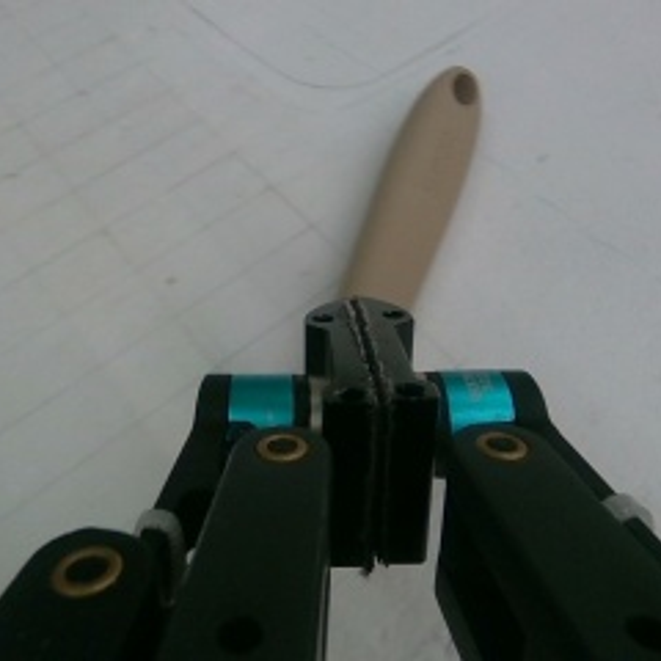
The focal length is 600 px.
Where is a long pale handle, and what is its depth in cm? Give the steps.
Position in the image: (422, 174)
Endpoints: (381, 174), (456, 201)
Apparent size = √((456 - 381)² + (201 - 174)²) = 80 px
True size ≈ 2.3 cm
Depth = focal length × true size / apparent size = 600 × 2.3 / 80 = 17.2 cm
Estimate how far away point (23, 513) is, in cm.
13.7
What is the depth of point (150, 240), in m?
0.174
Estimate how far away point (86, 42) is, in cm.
22.1
